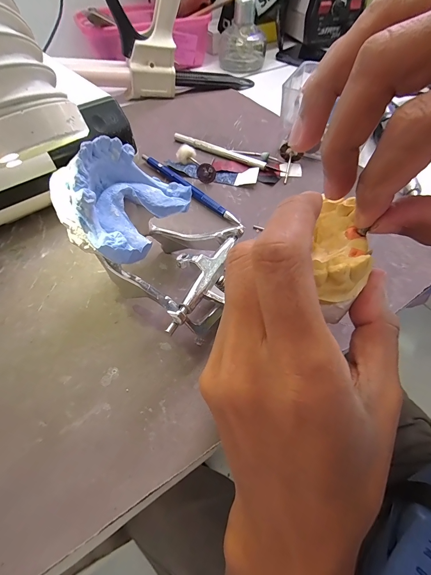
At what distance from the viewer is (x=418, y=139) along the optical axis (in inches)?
3.47

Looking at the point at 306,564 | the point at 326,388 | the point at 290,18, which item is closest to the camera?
the point at 326,388

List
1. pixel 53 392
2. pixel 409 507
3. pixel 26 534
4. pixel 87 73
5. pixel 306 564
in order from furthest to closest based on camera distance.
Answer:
pixel 87 73 > pixel 409 507 > pixel 53 392 > pixel 26 534 > pixel 306 564

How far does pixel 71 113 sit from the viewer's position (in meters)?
0.147

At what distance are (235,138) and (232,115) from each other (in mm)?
59

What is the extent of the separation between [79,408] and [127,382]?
2.8 cm

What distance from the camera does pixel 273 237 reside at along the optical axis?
86 millimetres

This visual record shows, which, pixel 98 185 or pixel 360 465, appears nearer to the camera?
pixel 360 465

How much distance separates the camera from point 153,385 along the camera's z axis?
0.542 ft

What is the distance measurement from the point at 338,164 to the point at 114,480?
0.179 m

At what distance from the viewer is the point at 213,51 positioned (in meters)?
0.494

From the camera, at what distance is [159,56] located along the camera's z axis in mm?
355

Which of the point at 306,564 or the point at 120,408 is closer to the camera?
the point at 306,564

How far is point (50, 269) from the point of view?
0.215 meters

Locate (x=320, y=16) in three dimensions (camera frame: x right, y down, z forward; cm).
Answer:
(18.0, -46.4, 48.1)

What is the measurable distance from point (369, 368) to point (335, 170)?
8.4 cm

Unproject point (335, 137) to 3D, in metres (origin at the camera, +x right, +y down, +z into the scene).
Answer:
(0.046, -0.058, 0.108)

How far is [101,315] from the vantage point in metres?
0.192

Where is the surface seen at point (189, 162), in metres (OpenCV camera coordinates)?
(-0.027, -0.131, 0.294)

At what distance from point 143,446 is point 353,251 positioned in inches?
5.60

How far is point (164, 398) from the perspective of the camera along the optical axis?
16.1 cm

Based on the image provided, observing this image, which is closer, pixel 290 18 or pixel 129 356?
pixel 129 356

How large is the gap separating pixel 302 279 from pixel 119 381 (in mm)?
132
